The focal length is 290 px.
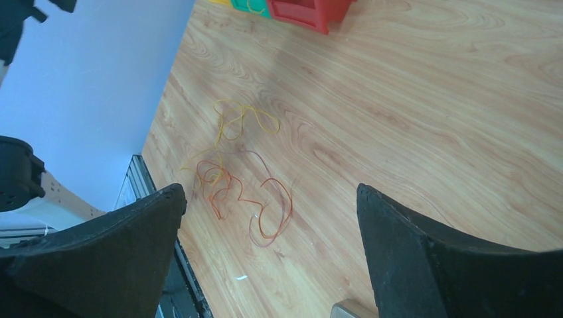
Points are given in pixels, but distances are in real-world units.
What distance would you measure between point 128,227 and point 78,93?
79.5 centimetres

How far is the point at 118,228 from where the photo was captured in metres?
0.089

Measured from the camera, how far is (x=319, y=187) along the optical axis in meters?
0.374

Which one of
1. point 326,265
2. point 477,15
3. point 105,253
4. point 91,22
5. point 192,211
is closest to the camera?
point 105,253

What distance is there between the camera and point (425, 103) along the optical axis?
0.290 metres

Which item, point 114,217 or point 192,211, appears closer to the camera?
point 114,217

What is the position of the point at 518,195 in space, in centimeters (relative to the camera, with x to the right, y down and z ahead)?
(19.5, 3.1, 23.0)

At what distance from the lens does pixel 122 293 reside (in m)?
0.092

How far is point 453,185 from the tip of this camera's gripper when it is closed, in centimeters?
20.4

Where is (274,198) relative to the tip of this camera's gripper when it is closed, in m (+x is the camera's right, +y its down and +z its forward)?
(0.000, 0.044, 0.282)

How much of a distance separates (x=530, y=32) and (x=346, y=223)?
0.810 feet

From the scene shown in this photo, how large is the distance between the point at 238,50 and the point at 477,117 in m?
0.424

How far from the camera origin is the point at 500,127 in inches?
9.58

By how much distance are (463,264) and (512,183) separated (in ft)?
0.763

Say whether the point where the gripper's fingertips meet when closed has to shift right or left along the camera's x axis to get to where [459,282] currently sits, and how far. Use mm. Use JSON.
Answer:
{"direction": "right", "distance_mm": 45}

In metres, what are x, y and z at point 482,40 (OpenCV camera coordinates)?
(0.188, -0.108, 0.260)

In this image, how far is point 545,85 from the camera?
226 mm

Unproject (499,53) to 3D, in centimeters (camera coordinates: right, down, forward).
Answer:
(19.5, -9.2, 24.9)

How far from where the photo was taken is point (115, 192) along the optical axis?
936 millimetres

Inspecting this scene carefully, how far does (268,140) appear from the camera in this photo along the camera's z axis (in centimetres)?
45.4

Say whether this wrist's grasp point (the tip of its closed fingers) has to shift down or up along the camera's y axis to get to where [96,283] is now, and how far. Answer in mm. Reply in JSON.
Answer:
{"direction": "down", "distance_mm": 18}

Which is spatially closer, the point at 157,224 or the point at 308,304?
the point at 157,224

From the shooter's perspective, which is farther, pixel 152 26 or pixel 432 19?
pixel 152 26

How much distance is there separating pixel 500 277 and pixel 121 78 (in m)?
0.869

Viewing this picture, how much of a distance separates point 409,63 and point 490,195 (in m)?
0.154

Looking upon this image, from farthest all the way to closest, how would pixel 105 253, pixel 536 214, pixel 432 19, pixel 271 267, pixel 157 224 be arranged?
1. pixel 271 267
2. pixel 432 19
3. pixel 536 214
4. pixel 157 224
5. pixel 105 253

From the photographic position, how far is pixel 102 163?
85.5cm
